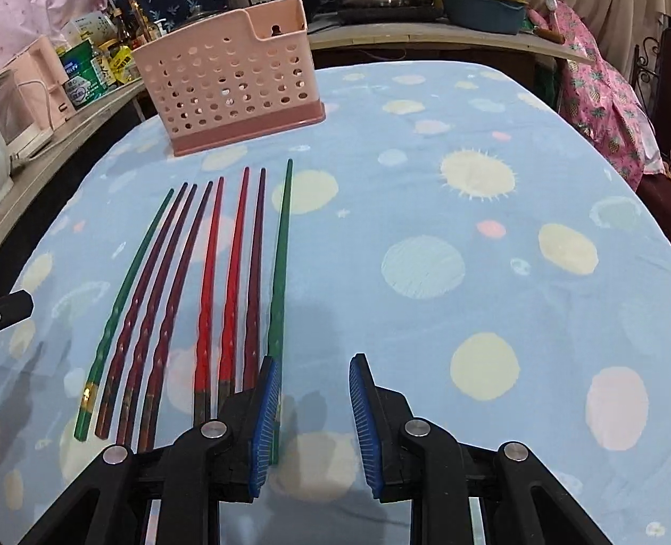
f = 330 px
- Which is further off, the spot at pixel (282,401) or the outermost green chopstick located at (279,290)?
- the outermost green chopstick located at (279,290)
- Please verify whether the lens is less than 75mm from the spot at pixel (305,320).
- no
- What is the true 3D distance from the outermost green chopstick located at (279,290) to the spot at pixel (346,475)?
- 109mm
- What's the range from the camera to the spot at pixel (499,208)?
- 209mm
